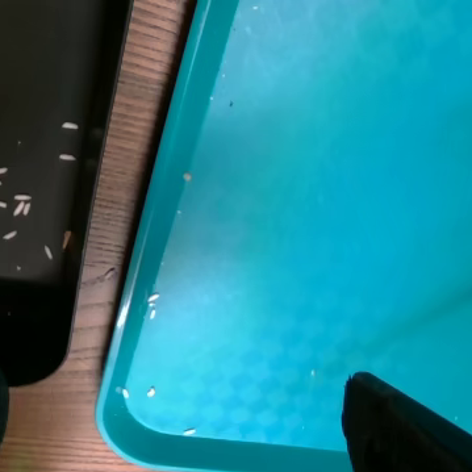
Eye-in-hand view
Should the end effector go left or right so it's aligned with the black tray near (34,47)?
Left.
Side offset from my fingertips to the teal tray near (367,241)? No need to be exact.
0.10 meters to the right.
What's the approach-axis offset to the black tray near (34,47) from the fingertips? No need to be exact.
0.11 meters.
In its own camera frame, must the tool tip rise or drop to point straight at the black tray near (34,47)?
Up.
